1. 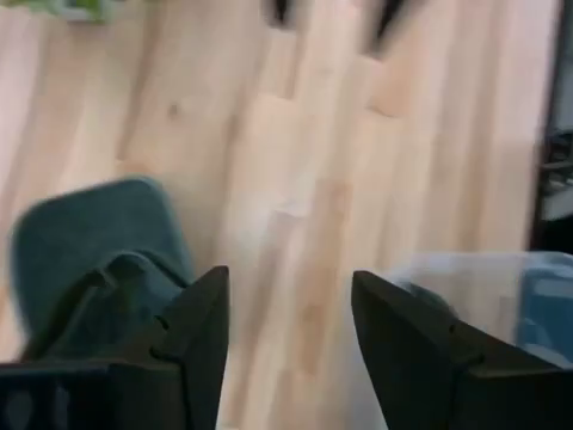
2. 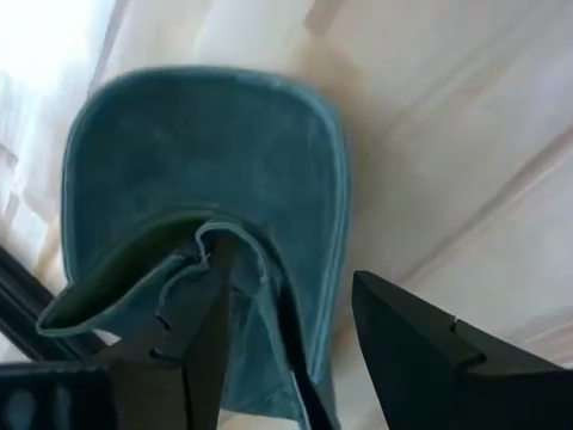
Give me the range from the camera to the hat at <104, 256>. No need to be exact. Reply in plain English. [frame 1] The hat at <104, 256> has a depth from the camera of 374 mm.
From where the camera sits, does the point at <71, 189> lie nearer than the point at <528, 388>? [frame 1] No.
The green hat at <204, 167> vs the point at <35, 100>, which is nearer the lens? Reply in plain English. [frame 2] The nearer to the camera, of the green hat at <204, 167> and the point at <35, 100>, is the green hat at <204, 167>.
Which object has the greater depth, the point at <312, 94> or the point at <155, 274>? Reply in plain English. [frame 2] Of the point at <312, 94> and the point at <155, 274>, the camera is farther from the point at <155, 274>.
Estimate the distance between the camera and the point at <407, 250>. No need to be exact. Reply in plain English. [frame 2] Relative to the camera, the point at <407, 250> sits at a depth of 206 mm.
